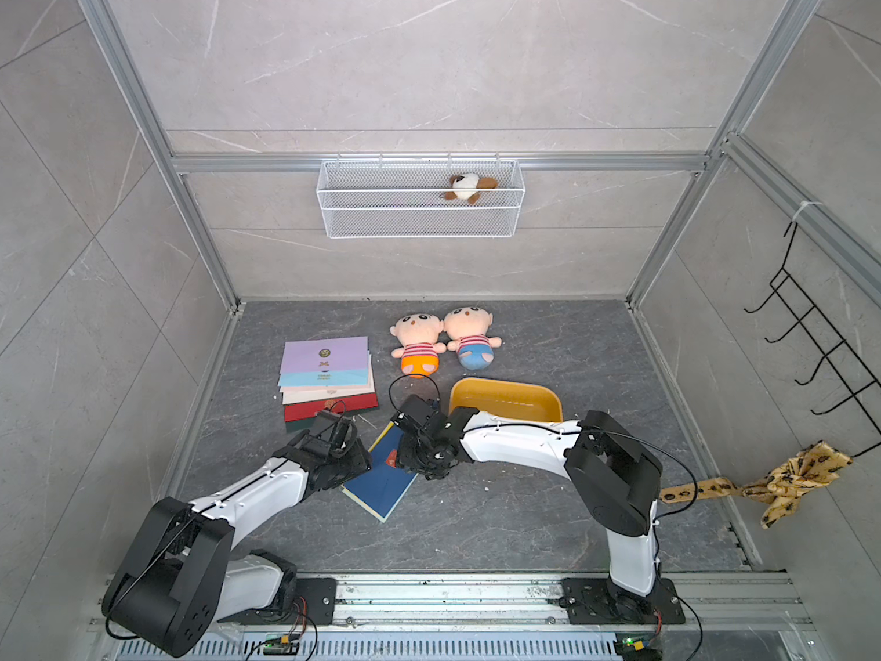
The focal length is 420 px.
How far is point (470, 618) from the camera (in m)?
0.743
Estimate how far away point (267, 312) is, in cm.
121.2
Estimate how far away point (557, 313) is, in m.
1.201
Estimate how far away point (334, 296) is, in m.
1.257
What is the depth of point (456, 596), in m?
0.763
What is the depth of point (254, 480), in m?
0.552
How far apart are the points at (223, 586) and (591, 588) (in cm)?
64.4
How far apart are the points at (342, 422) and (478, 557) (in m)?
0.372
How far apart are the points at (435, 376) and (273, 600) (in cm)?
58.4
